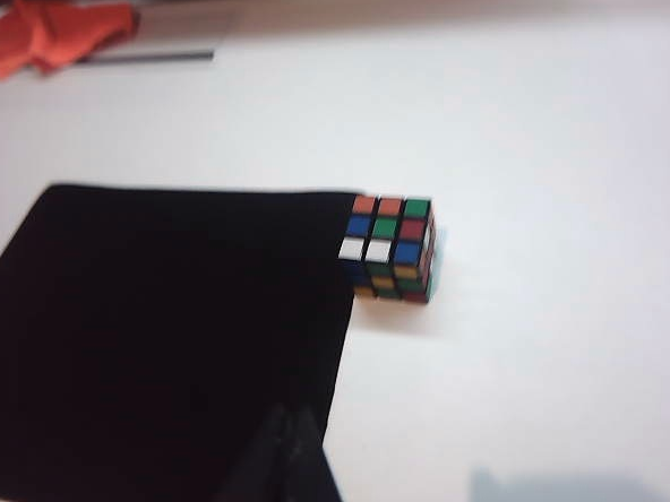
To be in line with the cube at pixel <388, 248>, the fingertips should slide 0.036 m to the right.
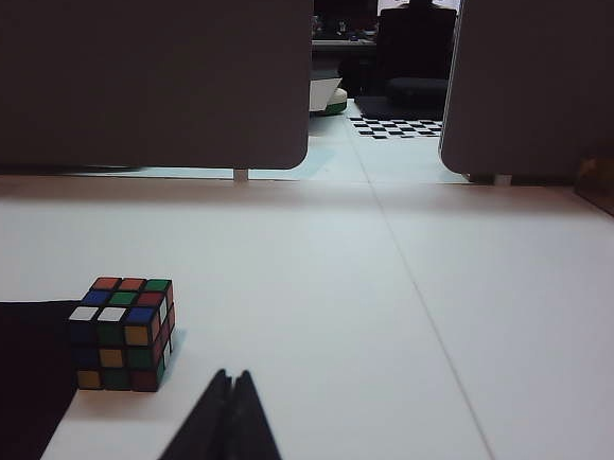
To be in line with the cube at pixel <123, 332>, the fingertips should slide 0.099 m to the left.
